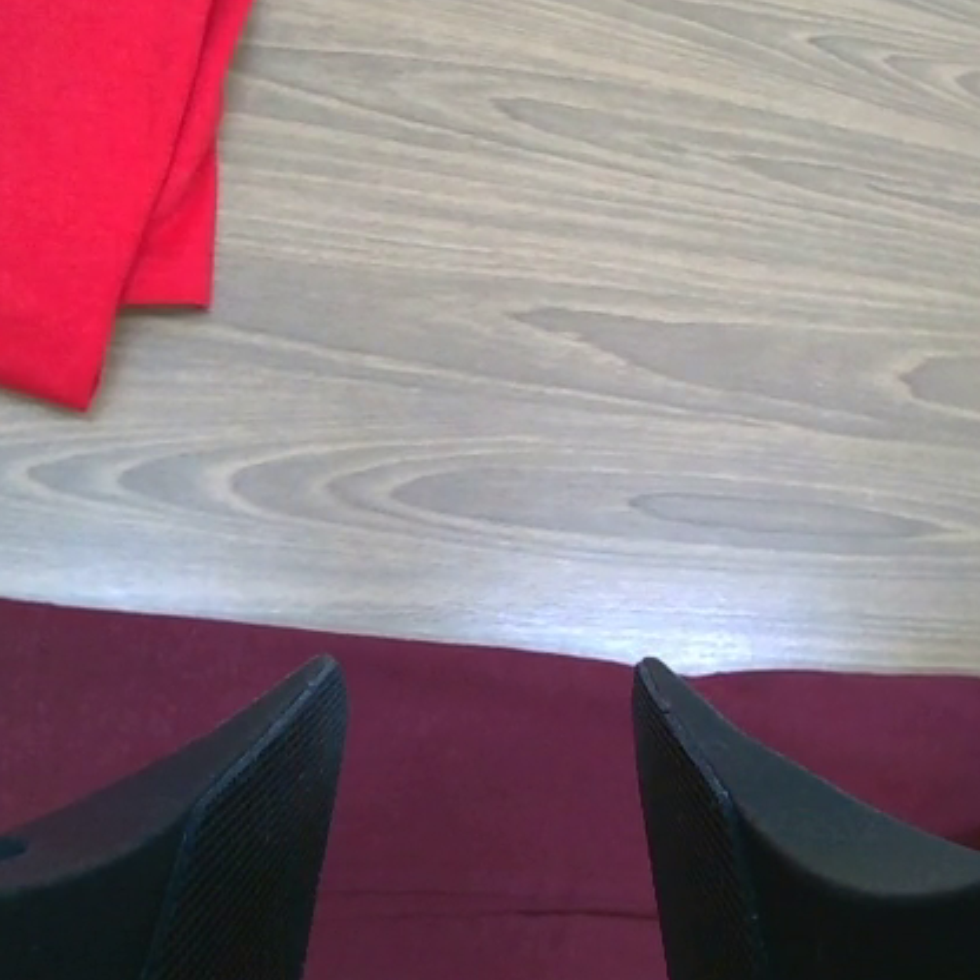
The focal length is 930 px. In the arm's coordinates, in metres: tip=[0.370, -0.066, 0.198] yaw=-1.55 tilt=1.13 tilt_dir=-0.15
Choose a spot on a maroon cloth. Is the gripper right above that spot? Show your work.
Maroon cloth: pixel (486, 978)
Going straight down, the gripper lands at: (332, 727)
Gap right in the picture ≈ 0.054 m
Gap up in the picture ≈ -0.084 m
Picture right, in the arm's axes = (cos(yaw), sin(yaw)) = (cos(-1.55), sin(-1.55)) = (0.021, -1.000)
Picture up, in the arm's axes = (-sin(yaw), cos(yaw)) = (1.000, 0.021)
Move = gap right × picture right + gap up × picture up = 0.054 × (0.021, -1.000) + (-0.084) × (1.000, 0.021) = (-0.083, -0.056) m
Goal = tip + move = (0.370, -0.066) + (-0.083, -0.056) = (0.287, -0.122) m
Distance to move = √((-0.083)² + (-0.056)²) = 0.100 m
Lined up (within 0.02 m)? 0.100 ≥ 0.02, so no
